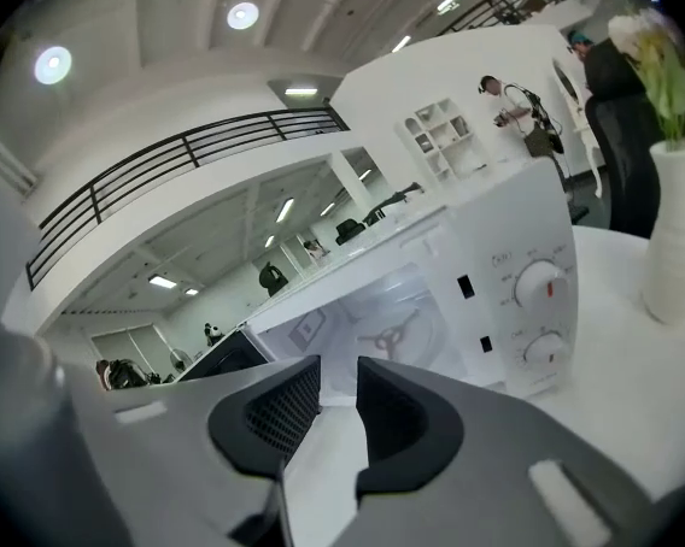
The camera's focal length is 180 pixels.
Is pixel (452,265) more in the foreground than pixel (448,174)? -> yes
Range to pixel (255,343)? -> 277 millimeters
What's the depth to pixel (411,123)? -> 2043 millimeters
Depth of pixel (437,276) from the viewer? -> 154 millimeters
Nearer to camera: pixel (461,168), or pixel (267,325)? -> pixel (267,325)
